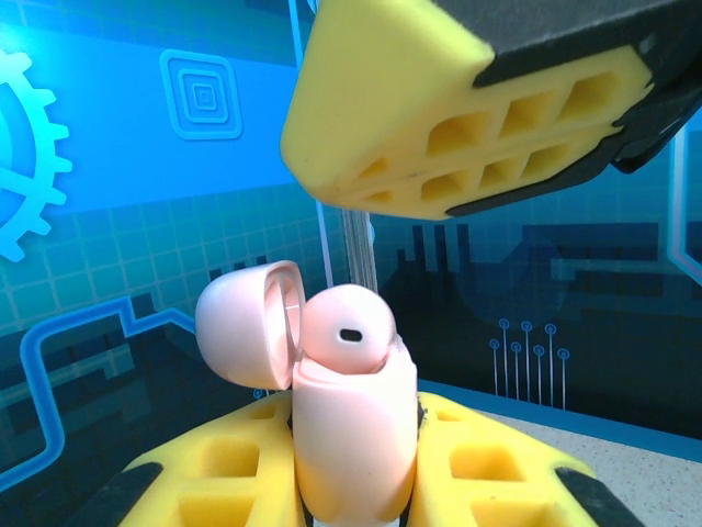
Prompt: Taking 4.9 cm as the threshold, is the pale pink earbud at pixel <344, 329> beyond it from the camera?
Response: Yes.

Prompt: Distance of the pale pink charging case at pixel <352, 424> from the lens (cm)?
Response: 6.4

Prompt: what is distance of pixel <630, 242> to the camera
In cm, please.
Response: 57.6

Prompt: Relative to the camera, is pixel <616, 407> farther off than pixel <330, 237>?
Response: No.

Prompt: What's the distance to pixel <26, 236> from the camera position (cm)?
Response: 43.8

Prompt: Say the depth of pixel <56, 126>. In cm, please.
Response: 45.6

